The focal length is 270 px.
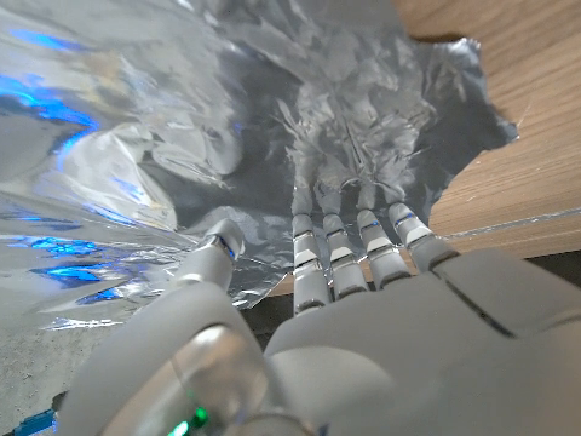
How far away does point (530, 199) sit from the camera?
0.573 feet

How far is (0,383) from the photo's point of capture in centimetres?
67.0

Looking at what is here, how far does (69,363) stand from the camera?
741 mm

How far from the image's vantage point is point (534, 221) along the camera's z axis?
0.705ft

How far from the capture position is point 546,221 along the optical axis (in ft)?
0.708
